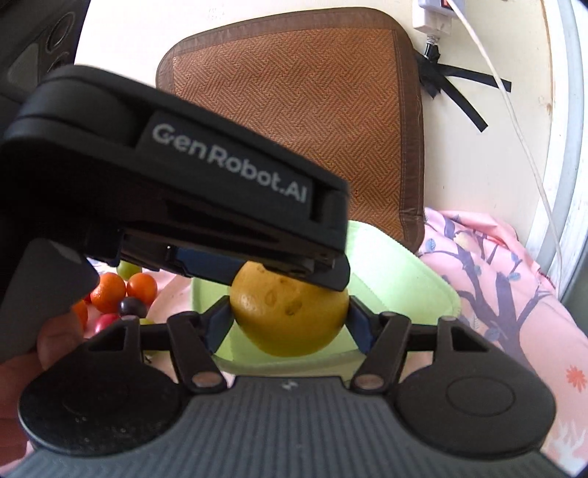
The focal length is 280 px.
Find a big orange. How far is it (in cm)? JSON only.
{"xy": [290, 317], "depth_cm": 10.9}
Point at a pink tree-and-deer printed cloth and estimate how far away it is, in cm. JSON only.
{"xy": [511, 304], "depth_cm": 20.4}
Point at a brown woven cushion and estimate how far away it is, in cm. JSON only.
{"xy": [327, 83], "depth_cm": 31.5}
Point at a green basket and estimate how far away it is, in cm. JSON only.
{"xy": [390, 279], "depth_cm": 23.0}
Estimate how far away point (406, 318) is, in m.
0.088
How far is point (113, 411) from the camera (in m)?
0.039
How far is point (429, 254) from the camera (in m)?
0.312
